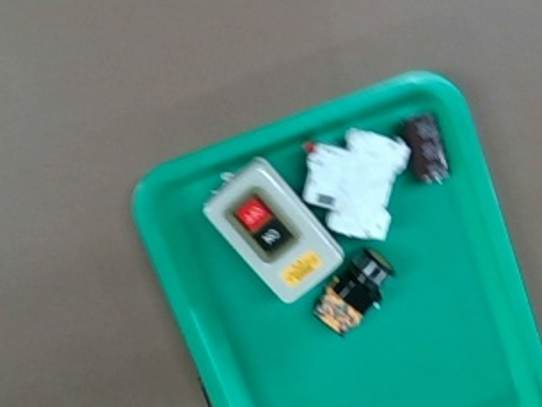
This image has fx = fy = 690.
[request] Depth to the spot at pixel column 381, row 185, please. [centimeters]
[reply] The camera is 51.7 centimeters from the spot at pixel column 381, row 185.
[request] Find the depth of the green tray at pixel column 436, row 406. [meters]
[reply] Roughly 0.577 meters.
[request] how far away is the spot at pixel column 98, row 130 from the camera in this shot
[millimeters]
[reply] That's 540 millimeters.
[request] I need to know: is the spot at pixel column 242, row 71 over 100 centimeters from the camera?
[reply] nope
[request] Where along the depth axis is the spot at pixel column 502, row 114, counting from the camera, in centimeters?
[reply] Around 53.5 centimeters.
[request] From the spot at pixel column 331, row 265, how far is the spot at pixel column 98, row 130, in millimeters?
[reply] 208 millimeters
